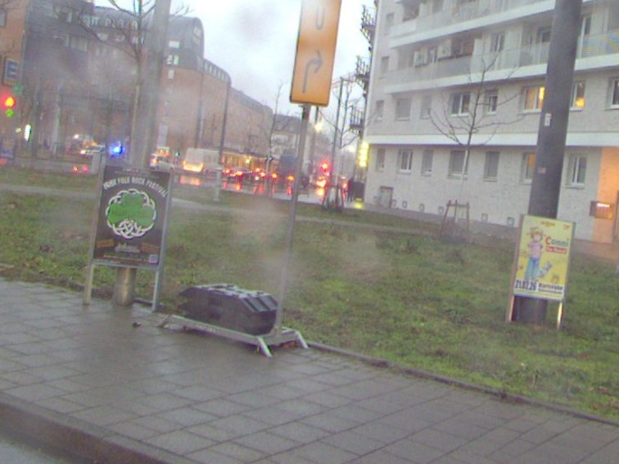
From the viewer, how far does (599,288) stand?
14903 mm

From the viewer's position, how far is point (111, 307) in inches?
336

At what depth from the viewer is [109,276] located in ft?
32.5

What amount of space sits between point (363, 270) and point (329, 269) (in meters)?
0.52

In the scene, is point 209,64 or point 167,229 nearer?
point 209,64

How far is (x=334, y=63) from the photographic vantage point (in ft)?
23.8

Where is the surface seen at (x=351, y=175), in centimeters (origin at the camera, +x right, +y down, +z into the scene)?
(35, -43, 709)

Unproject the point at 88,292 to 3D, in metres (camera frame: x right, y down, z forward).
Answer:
(-1.97, 0.52, 8.33)

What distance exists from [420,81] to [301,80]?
44.7m

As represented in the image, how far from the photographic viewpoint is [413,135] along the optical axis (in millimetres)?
52125

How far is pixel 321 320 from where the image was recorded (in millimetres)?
8924

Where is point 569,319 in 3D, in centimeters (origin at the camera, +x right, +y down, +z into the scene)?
(321, 105, 1078)

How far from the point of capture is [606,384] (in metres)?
7.24

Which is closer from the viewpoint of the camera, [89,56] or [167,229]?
[167,229]

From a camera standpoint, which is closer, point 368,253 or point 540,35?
point 368,253

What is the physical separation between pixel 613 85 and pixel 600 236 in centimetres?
595

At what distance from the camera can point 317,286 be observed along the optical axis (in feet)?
37.9

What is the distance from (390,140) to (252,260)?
4253cm

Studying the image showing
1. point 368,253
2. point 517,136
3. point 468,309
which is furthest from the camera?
point 517,136

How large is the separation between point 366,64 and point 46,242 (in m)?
6.59

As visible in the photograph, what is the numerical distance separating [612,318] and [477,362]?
13.8 feet

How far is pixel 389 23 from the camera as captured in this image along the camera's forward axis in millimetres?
58071

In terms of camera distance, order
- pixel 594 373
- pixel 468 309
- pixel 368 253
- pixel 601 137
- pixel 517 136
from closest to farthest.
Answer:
pixel 594 373, pixel 468 309, pixel 368 253, pixel 601 137, pixel 517 136
